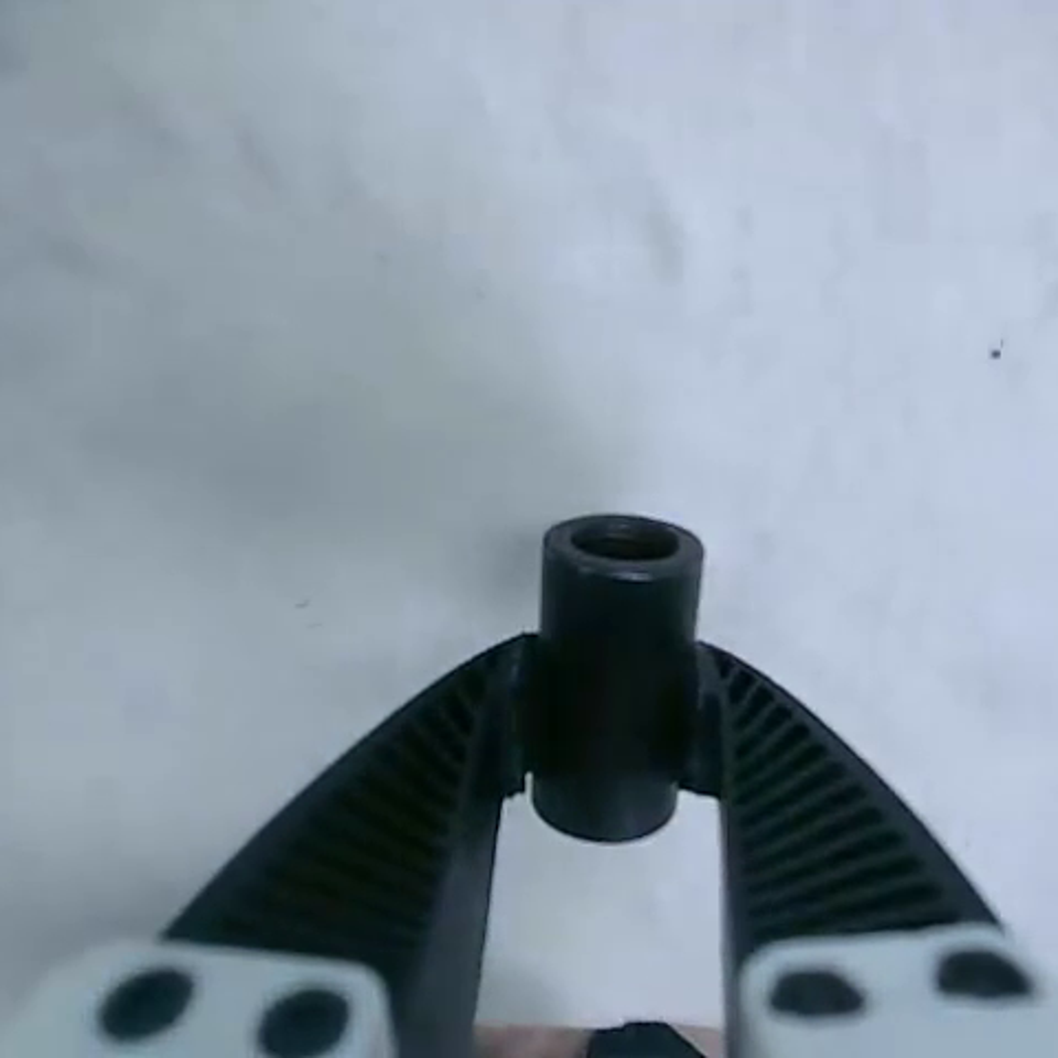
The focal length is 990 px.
Measured across, the smooth black tubular sleeve at column 622, row 587 comes to 0.7 in.
Measured end to end, the smooth black tubular sleeve at column 622, row 587 is approximately 1.6 in.
The smooth black tubular sleeve at column 622, row 587 appears at a camera distance of 4.3 in.
